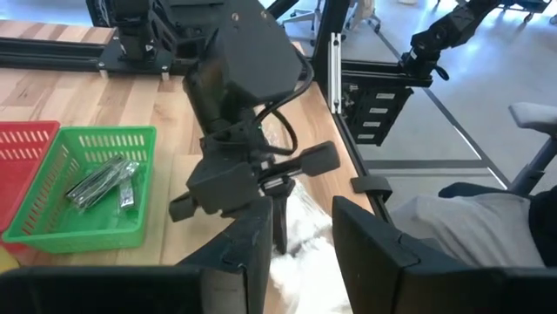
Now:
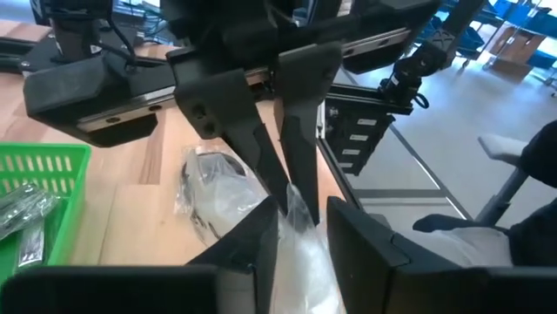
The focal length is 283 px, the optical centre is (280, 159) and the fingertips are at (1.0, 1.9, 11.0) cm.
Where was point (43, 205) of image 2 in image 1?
[130, 168]
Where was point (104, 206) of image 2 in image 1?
[166, 169]
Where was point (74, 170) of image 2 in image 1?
[146, 144]
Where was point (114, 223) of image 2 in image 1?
[174, 181]
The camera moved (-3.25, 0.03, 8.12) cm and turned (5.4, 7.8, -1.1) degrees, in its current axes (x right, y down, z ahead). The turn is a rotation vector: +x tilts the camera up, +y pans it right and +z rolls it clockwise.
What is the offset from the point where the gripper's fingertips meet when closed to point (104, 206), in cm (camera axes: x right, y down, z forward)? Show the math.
Same point in image 1: (166, 169)
Lens distortion: small, but the point shifts too little to triangulate reliably
Estimated depth: about 27.9 cm
Right of the camera: about -17.6 cm
Down from the camera: about 4.6 cm
Offset = (right, down, depth) - fingertips = (-17.6, 4.6, 27.9) - (1.0, 1.9, 11.0) = (-18.6, 2.7, 16.9) cm
Between the fingers? no
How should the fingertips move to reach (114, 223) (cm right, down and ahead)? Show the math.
Same point in image 1: (174, 181)
Lens distortion: small
Corrected for the turn = (174, 181) rotated by (-5.4, -7.8, 1.1) degrees = (125, 208)
Parallax in y = 208 - 223 = -15 px
Pixels from centre = 208 - 159 = 49 px
Depth = (focal length * move down - pixels from centre * move ahead) / parallax = (283 * 0.03 - 49 * 8.12) / (-15) = (8.49 - 397.88) / (-15) = -389.39 / (-15) = 26.0 cm
Right of the camera: about -15.4 cm
Down from the camera: about 5.9 cm
Offset = (right, down, depth) - fingertips = (-15.4, 5.9, 26.0) - (1.0, 1.9, 11.0) = (-16.4, 4.0, 15.0) cm
Between the fingers? no
